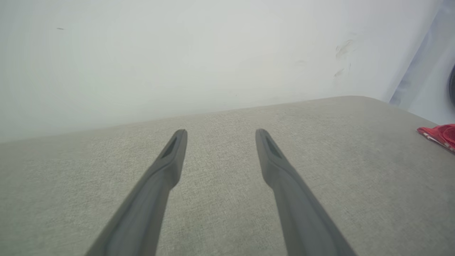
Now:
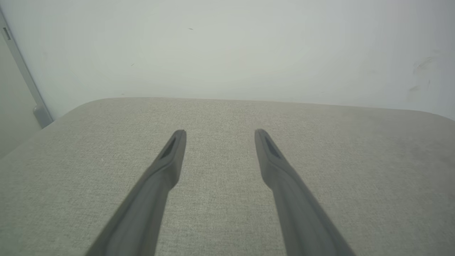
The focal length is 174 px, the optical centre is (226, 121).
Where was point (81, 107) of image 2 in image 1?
out of view
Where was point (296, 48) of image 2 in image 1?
[216, 44]
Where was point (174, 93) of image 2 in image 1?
[59, 124]
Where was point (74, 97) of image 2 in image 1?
out of view
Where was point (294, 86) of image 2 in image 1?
[223, 89]
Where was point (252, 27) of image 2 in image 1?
[152, 20]
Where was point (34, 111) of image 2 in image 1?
out of view
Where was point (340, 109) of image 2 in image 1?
[276, 113]
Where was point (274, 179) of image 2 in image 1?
on the gripper
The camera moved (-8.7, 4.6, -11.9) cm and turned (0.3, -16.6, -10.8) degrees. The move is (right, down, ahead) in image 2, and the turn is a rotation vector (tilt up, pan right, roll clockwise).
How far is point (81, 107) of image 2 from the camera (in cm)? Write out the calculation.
Same point in image 1: out of view, so can't triangulate
Depth ≈ 43.6 cm
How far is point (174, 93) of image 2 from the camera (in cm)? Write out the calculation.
Same point in image 1: (59, 124)
Lens distortion: too large to triangulate
Depth ≈ 65.2 cm
